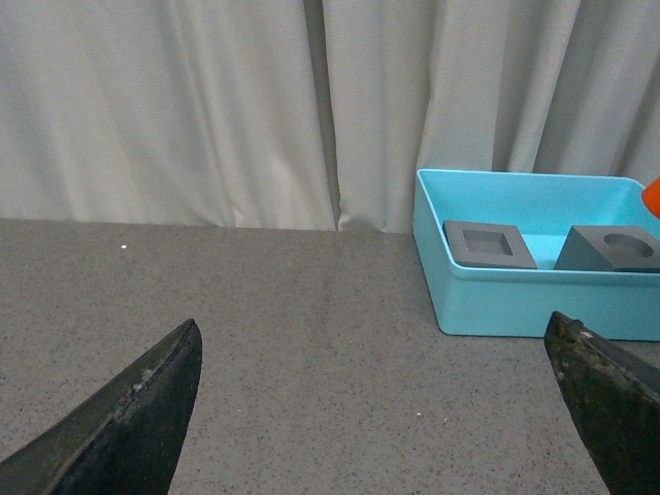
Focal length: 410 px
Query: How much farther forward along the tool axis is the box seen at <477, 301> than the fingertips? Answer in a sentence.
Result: The box seen at <477, 301> is 0.271 m ahead.
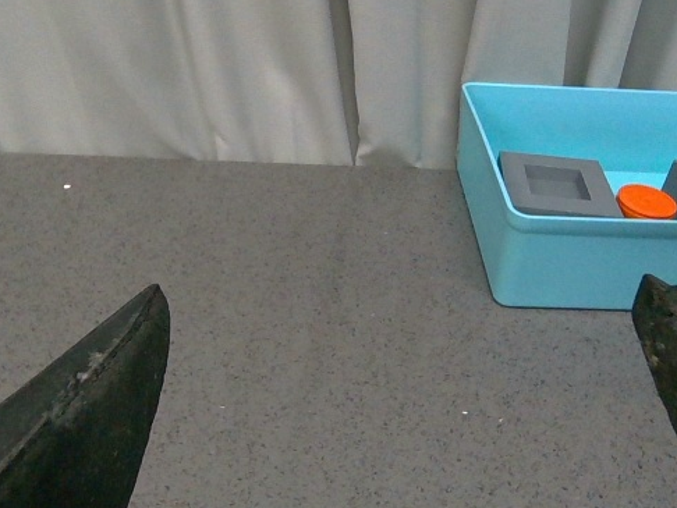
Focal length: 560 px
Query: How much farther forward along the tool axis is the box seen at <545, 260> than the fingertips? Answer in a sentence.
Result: The box seen at <545, 260> is 0.271 m ahead.
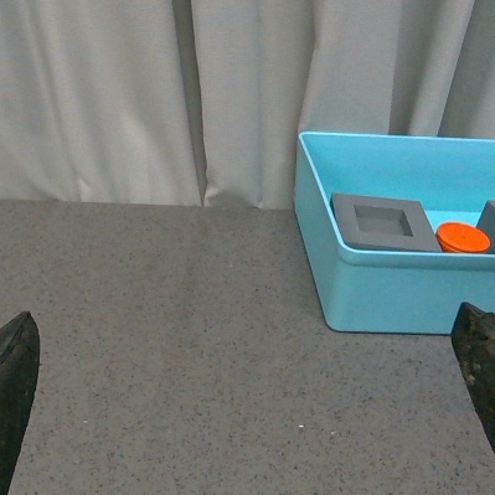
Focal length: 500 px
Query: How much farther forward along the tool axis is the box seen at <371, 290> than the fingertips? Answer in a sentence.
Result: The box seen at <371, 290> is 0.271 m ahead.
